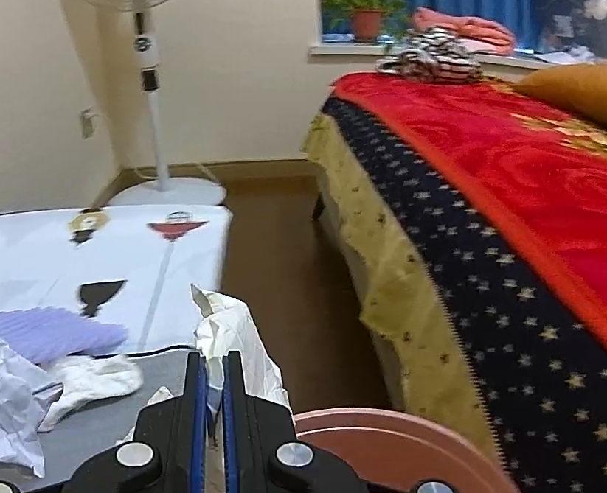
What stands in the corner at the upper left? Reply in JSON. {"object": "standing fan"}
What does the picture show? A robot gripper holds a crumpled white item beside a pink tub in a bedroom with a bed, a standing fan and a white table.
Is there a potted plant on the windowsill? Yes, there is.
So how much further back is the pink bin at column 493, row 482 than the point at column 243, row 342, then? 14.3cm.
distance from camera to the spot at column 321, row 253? 129.9cm.
